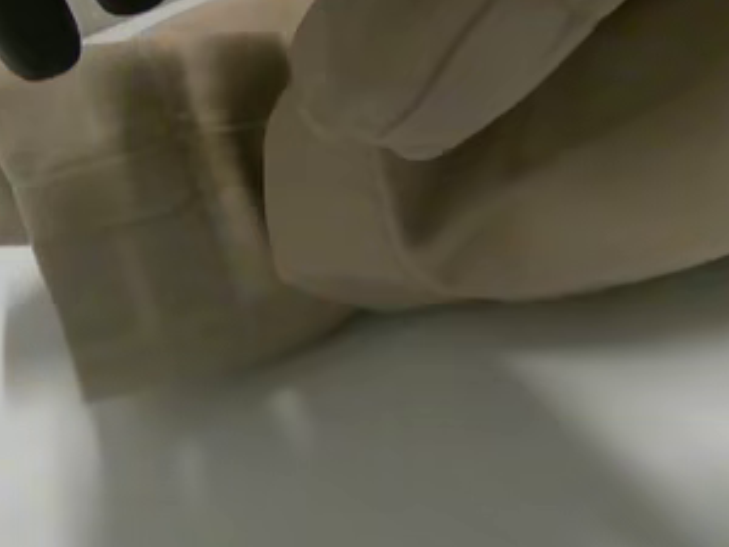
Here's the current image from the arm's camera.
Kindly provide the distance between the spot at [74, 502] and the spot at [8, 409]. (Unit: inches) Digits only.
2

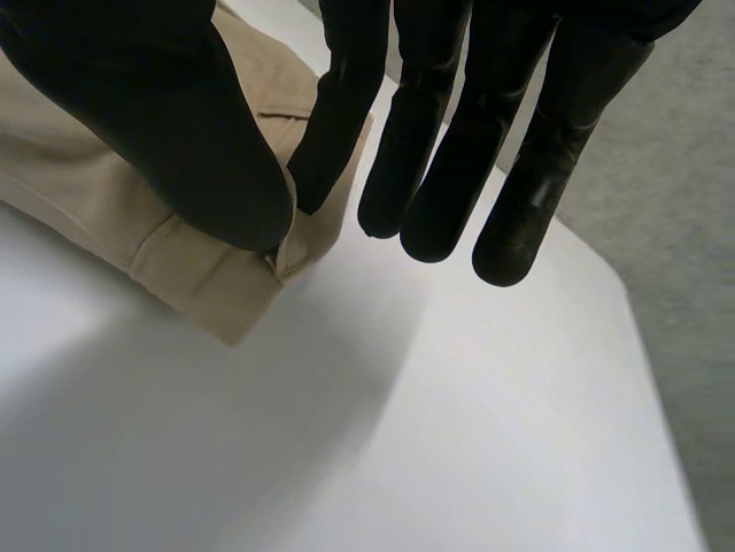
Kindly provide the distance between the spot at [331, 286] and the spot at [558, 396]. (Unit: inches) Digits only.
7

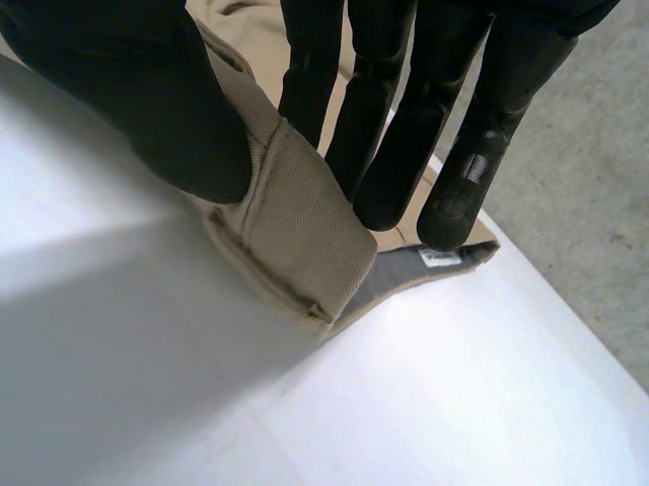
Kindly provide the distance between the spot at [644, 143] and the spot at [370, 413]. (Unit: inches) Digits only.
21

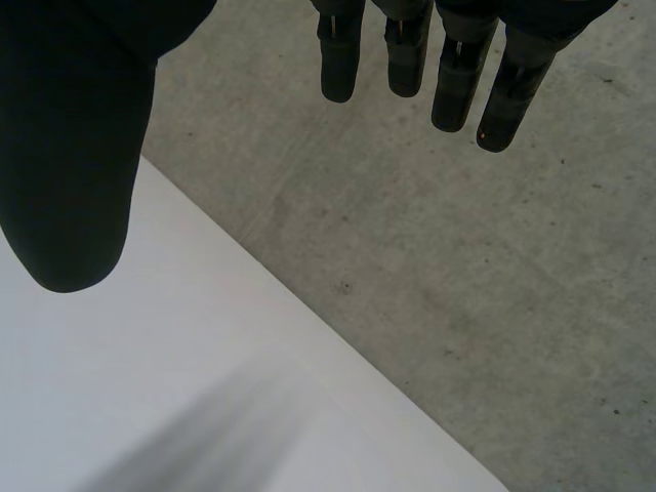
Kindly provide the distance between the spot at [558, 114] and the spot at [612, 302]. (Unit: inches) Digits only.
11

